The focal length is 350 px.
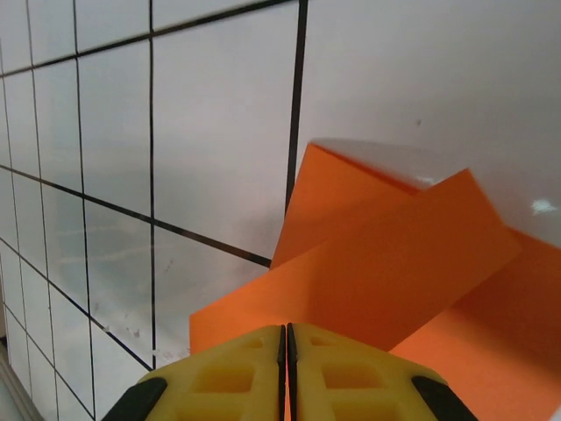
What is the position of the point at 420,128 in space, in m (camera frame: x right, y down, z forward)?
(0.040, -0.024, 0.098)

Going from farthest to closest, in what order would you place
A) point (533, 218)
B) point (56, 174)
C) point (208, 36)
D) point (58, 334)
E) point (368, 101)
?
point (58, 334) → point (56, 174) → point (208, 36) → point (368, 101) → point (533, 218)

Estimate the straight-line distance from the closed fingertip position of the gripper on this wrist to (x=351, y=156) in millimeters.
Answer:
61

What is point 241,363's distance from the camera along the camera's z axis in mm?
70

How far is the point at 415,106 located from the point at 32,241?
40.9 cm

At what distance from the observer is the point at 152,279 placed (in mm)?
208

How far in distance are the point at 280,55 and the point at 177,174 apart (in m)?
0.08

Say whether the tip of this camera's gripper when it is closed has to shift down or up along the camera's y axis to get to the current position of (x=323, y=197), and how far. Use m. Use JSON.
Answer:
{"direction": "up", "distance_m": 0.040}

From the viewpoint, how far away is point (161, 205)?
192mm

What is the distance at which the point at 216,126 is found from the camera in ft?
0.51

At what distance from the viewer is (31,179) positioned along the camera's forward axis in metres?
0.35

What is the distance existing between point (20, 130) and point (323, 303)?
1.298ft

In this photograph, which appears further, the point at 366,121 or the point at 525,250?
the point at 366,121

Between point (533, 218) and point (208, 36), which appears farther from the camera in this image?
point (208, 36)

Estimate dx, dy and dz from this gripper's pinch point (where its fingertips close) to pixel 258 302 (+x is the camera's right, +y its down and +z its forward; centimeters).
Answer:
(-0.8, -0.9, 0.8)

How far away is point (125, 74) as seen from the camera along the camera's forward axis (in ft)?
0.66

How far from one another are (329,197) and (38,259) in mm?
368

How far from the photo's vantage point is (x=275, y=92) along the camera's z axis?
13.1cm

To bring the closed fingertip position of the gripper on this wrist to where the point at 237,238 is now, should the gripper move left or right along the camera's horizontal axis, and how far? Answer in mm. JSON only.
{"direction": "left", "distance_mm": 21}

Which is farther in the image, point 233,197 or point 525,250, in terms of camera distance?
point 233,197

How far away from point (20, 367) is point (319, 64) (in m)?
0.59

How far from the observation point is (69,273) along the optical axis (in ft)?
0.99

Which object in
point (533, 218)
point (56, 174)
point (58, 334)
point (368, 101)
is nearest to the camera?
point (533, 218)

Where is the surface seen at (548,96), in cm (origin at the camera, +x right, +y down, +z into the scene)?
(6.2, -2.7, 7.9)

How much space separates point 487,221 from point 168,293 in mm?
167

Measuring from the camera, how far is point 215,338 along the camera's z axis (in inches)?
4.47

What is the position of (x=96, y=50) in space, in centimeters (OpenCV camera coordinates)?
(-12.0, -10.7, 22.4)
